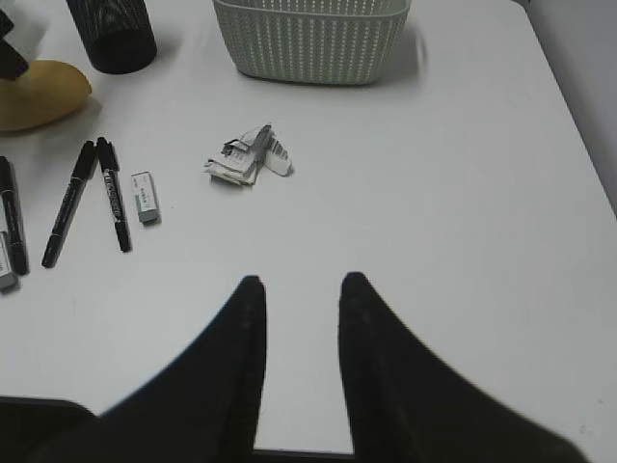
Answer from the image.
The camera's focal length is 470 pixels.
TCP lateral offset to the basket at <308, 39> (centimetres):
right by 1.1
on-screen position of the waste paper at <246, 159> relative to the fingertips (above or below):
above
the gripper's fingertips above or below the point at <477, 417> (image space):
above
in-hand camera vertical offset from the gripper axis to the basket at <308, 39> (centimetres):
up by 3.7
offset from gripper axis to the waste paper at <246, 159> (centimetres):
left by 4.8 / down by 5.8
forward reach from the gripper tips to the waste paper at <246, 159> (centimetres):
30.8
